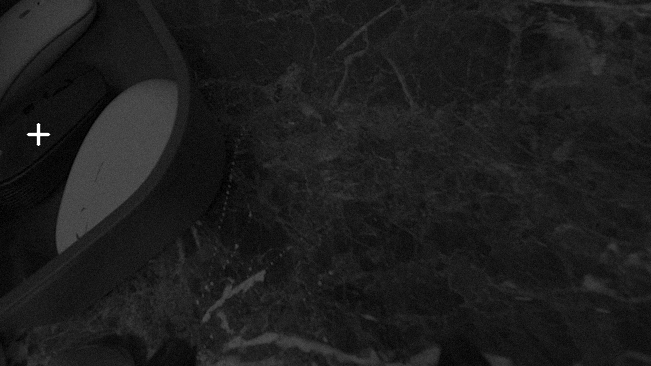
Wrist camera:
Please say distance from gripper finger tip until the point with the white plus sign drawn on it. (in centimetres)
around 20.7 centimeters
